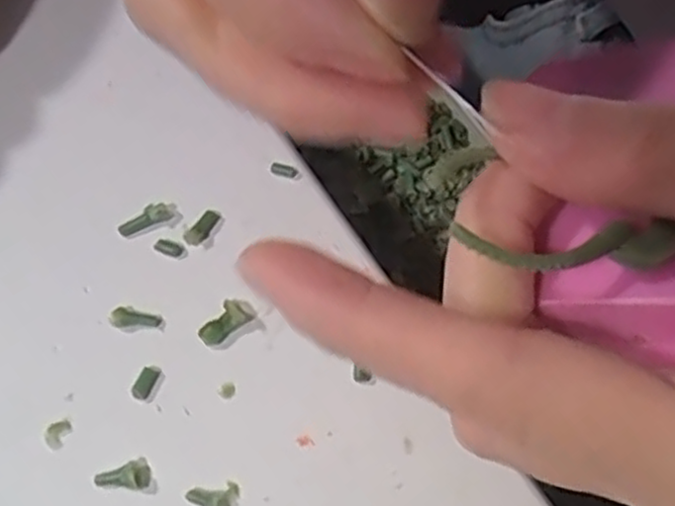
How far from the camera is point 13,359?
174 millimetres

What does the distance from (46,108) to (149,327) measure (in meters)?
0.071

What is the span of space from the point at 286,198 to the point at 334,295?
0.087 meters

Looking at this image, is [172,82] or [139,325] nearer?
[139,325]

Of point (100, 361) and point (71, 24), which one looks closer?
point (100, 361)

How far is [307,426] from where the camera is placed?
17.1 cm

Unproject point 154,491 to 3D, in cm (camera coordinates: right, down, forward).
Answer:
(-4.0, 5.3, 16.4)

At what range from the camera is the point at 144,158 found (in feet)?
0.648

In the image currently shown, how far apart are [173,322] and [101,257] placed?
0.084ft

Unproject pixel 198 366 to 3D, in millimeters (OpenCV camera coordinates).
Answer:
(-33, 27, 176)

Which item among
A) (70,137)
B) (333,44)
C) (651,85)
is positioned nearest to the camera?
(333,44)

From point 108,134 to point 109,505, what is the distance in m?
0.096

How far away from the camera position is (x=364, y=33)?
4.28 inches

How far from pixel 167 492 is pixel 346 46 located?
0.107m

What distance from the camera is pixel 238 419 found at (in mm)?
171

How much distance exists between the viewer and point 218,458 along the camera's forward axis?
0.168 meters

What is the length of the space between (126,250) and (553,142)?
113 mm

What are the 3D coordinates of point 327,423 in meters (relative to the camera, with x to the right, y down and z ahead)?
(-0.002, 0.039, 0.171)

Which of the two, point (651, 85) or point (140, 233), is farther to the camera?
point (140, 233)

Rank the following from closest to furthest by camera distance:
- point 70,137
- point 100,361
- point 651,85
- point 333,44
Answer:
point 333,44 < point 651,85 < point 100,361 < point 70,137

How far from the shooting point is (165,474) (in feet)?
0.544

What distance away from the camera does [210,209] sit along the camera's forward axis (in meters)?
0.192

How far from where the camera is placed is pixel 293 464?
0.551 feet
